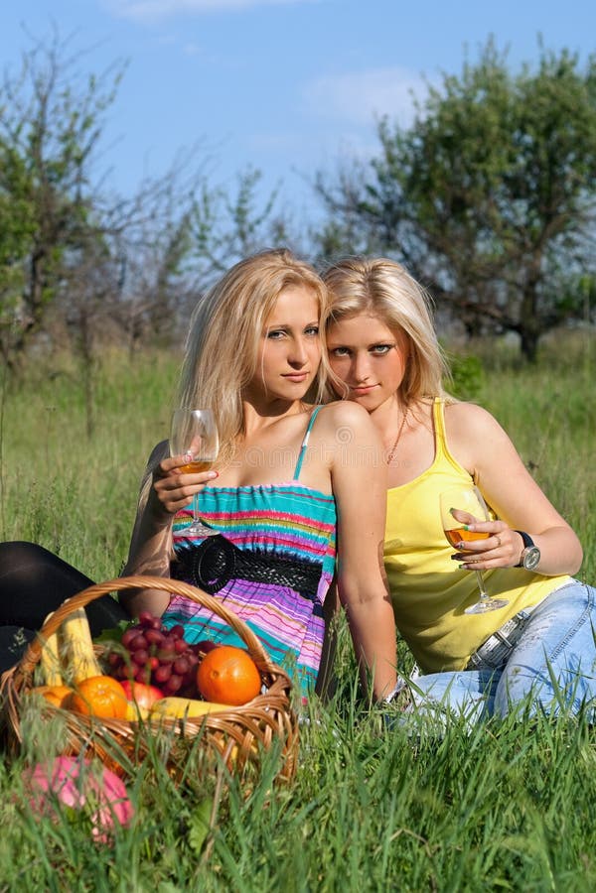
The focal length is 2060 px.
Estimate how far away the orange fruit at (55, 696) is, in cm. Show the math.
Edge pixels: (33, 692), (71, 692)
Physical size ~ 8.6 cm
Apparent size = 71 - 33 = 38 px
Depth = focal length * physical size / apparent size = 2060 * 8.6 / 38 = 466.2 cm
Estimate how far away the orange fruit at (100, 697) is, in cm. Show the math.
Edge pixels: (66, 702), (128, 702)
Physical size ~ 13.5 cm
Apparent size = 128 - 66 = 62 px
Depth = focal length * physical size / apparent size = 2060 * 13.5 / 62 = 448.5 cm
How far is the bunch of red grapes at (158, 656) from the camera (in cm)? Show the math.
Edge pixels: (103, 657), (197, 690)
Physical size ~ 23.5 cm
Apparent size = sqrt((197 - 103)**2 + (690 - 657)**2) = 100 px
Depth = focal length * physical size / apparent size = 2060 * 23.5 / 100 = 484.1 cm
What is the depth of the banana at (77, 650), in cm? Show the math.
Edge pixels: (71, 612), (89, 678)
Physical size ~ 16.3 cm
Apparent size = sqrt((89 - 71)**2 + (678 - 612)**2) = 68 px
Depth = focal length * physical size / apparent size = 2060 * 16.3 / 68 = 493.8 cm
